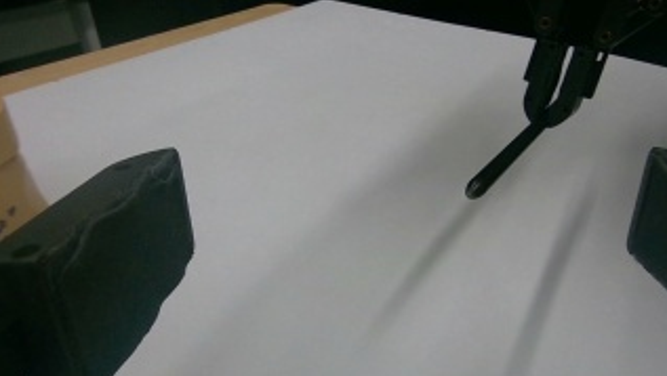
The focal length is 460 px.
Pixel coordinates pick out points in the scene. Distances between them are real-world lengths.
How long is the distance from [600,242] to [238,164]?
0.734 ft

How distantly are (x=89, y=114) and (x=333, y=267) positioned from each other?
0.246 meters

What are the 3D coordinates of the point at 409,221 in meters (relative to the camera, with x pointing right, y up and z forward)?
(0.043, -0.019, 0.256)

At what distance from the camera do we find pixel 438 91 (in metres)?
0.413

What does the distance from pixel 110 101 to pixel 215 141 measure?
4.51 inches

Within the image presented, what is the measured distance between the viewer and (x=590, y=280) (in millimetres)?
218

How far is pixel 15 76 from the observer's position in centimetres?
46.0

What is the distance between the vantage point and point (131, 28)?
2091mm

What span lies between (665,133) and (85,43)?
1.872 meters

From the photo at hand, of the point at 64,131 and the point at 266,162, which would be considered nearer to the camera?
the point at 266,162

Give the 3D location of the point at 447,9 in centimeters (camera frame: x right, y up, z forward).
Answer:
(25.2, 39.5, 98.2)

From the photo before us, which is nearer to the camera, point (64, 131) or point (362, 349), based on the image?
point (362, 349)

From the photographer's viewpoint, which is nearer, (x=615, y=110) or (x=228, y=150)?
(x=228, y=150)

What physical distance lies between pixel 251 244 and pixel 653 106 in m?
0.387

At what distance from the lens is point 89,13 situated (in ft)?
5.561

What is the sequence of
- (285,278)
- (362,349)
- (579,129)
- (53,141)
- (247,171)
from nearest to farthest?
(362,349), (285,278), (247,171), (53,141), (579,129)

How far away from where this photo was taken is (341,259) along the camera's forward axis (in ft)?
0.761

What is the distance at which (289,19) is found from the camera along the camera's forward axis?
0.600 meters

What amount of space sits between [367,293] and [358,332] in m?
0.023

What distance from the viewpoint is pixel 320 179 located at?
292 millimetres

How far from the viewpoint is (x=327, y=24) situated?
0.587 meters

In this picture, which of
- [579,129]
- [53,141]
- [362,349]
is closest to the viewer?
[362,349]

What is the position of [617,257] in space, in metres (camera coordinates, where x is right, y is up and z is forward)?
(0.153, -0.037, 0.232)
